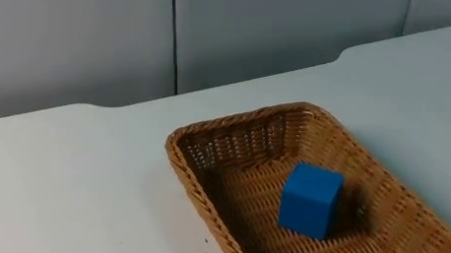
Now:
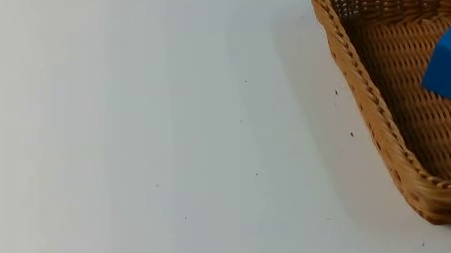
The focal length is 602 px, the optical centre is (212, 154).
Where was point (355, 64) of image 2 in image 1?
[214, 219]
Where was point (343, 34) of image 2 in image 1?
[200, 192]
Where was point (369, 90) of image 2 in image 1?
[229, 244]
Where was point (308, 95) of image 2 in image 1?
[180, 249]
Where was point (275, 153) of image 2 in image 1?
out of view
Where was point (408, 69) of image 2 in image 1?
[265, 210]
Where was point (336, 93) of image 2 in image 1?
[206, 241]
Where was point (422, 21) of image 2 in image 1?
[272, 162]
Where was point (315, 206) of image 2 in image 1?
out of view
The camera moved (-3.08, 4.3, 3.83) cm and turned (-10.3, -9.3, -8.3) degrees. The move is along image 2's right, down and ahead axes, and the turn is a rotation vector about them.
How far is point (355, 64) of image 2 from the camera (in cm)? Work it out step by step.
Same point in image 1: (214, 219)
Lens distortion: small
Corrected for the turn = (214, 219) rotated by (10.3, 9.3, 8.3) degrees = (311, 117)
Parallax in y = 117 − 64 = 53 px
Pixels from centre = 117 − 154 = -37 px
Depth = (focal length × move down − pixels from centre × move ahead) ÷ parallax = (602 × 4.3 − (-37) × 3.83) ÷ 53 = (2588.6 − (-141.71)) ÷ 53 = 2730.31 ÷ 53 = 51.5 cm
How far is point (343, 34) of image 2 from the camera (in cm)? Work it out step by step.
Same point in image 1: (200, 192)
Lens distortion: small
Corrected for the turn = (200, 192) rotated by (10.3, 9.3, 8.3) degrees = (301, 88)
Parallax in y = 88 − 34 = 54 px
Pixels from centre = 88 − 154 = -66 px
Depth = (focal length × move down − pixels from centre × move ahead) ÷ parallax = (602 × 4.3 − (-66) × 3.83) ÷ 54 = (2588.6 − (-252.78)) ÷ 54 = 2841.38 ÷ 54 = 52.6 cm
